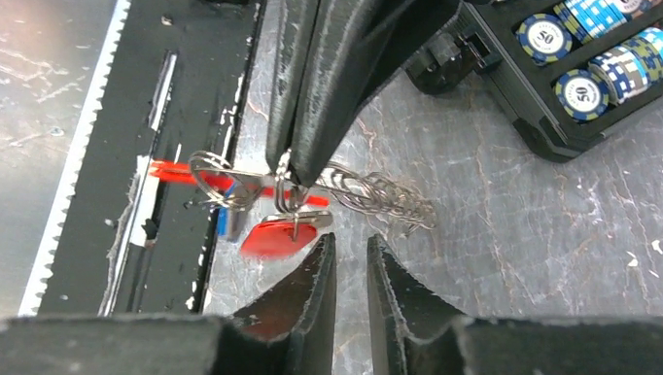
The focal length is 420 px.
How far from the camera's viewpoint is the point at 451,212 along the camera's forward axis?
333 millimetres

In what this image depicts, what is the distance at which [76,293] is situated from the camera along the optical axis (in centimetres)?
32.5

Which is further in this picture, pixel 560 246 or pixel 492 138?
pixel 492 138

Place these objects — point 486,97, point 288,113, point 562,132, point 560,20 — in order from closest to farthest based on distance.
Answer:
1. point 288,113
2. point 562,132
3. point 560,20
4. point 486,97

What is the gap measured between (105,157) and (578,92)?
373 millimetres

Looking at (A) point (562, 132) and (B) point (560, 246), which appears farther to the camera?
(B) point (560, 246)

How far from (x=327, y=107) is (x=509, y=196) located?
27.8 cm

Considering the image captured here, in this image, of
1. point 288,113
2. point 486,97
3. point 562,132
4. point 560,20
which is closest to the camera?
point 288,113

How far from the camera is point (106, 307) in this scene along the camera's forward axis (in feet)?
1.056

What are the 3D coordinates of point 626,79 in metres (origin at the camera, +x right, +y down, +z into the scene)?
(0.210, -0.077, 0.285)

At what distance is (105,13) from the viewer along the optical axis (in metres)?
0.388

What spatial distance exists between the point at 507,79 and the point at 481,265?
145 millimetres

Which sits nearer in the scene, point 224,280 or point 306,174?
point 306,174

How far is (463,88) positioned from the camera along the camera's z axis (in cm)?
36.0

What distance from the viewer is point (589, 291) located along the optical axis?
0.313 meters

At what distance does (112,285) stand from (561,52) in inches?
14.99

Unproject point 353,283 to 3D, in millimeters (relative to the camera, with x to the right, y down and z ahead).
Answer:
(17, 74, 323)

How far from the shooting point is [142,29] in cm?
38.1

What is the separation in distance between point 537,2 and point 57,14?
40.8 centimetres

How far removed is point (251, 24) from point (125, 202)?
0.187 metres

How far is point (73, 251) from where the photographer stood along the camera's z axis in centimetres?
33.3

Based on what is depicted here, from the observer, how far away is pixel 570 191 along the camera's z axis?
1.093ft

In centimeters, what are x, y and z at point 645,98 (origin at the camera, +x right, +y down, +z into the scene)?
(23.1, -6.6, 29.5)
